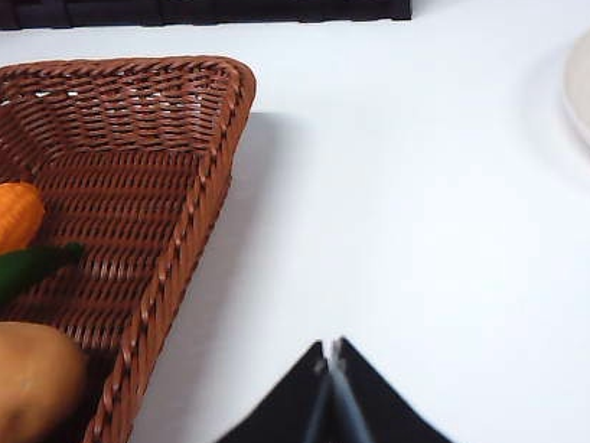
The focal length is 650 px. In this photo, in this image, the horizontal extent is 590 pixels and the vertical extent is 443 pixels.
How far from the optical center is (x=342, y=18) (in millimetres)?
549

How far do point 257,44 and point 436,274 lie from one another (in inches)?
11.31

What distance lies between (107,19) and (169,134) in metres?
0.228

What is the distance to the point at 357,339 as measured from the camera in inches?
12.93

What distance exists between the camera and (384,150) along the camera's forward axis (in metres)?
0.427

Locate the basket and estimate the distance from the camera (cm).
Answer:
(169, 176), 42.1 cm

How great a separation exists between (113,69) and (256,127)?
4.03 inches

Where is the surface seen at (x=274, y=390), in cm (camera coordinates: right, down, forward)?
(-0.3, 2.7, 10.5)

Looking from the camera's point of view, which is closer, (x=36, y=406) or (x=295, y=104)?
(x=36, y=406)

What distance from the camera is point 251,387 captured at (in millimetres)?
321

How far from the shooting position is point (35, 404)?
0.853 feet

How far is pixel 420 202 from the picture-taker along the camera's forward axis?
388mm

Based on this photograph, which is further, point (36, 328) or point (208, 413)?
point (208, 413)

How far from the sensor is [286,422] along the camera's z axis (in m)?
0.093

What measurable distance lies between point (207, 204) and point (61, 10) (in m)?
0.371

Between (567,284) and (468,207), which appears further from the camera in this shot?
(468,207)

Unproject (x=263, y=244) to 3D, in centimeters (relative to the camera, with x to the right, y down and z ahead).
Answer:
(-1.9, 1.4, 38.6)

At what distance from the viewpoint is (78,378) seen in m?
0.278
